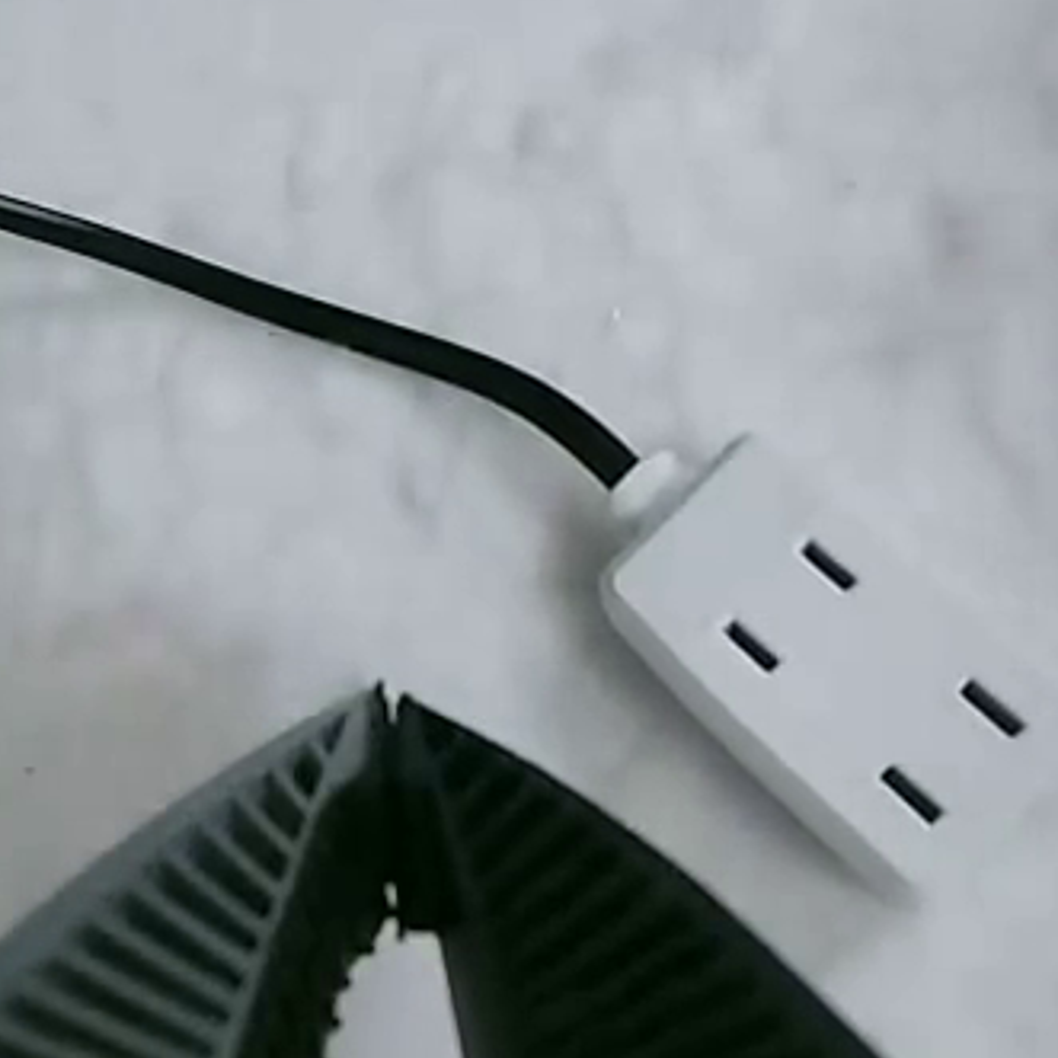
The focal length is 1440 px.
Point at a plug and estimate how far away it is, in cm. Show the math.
Location: (839, 669)
Opposite edges: (643, 528), (1014, 817)
Span in pixels = √((1014 − 643)² + (817 − 528)²) = 470 px
True span ≈ 4.7 cm
Distance = focal length × true span ÷ span in pixels = 1440 × 4.7 ÷ 470 = 14.4 cm
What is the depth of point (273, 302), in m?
0.198
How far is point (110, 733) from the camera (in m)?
0.184
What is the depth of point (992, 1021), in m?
0.155
